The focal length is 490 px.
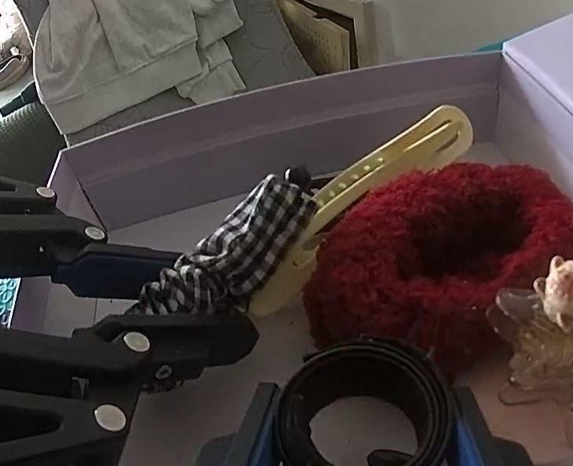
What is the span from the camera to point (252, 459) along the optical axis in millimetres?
84

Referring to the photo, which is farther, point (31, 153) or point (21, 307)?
point (31, 153)

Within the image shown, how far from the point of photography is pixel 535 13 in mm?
429

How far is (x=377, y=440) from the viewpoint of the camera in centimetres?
14.3

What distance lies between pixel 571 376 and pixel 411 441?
0.06m

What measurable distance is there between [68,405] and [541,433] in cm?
11.9

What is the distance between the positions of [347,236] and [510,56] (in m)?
0.13

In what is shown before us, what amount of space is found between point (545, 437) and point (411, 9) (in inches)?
25.58

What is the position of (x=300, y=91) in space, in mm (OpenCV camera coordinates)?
(5, -64, 212)

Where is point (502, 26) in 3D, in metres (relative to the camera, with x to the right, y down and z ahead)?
(0.243, -0.248, 0.484)

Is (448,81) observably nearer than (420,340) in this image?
No

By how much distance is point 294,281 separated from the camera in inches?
6.38

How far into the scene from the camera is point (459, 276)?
14.0 centimetres

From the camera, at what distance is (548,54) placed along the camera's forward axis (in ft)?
0.59

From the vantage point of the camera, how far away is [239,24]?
2.480 ft

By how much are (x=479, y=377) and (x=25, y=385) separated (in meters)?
0.12

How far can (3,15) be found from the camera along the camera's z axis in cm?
169.4

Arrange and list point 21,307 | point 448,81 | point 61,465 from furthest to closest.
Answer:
point 448,81 > point 21,307 > point 61,465

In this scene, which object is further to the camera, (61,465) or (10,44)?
(10,44)

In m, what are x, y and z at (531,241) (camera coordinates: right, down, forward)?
(0.075, 0.002, 0.134)

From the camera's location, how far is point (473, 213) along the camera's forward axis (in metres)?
0.15

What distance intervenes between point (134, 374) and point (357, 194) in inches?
3.97

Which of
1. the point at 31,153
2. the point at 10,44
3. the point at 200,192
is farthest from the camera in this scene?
the point at 10,44
